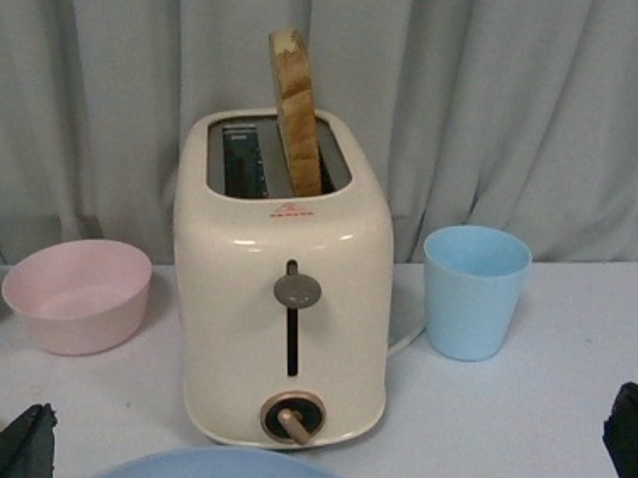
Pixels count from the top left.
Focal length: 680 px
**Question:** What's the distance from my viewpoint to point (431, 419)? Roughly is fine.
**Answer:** I'd estimate 19 in.

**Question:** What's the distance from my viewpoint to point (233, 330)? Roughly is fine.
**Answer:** I'd estimate 15 in.

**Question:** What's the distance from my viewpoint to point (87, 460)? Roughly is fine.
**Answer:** I'd estimate 17 in.

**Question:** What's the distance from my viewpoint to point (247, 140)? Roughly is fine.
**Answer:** I'd estimate 20 in.

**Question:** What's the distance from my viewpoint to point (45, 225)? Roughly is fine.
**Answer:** I'd estimate 24 in.

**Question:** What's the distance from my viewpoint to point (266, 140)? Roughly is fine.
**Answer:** I'd estimate 19 in.

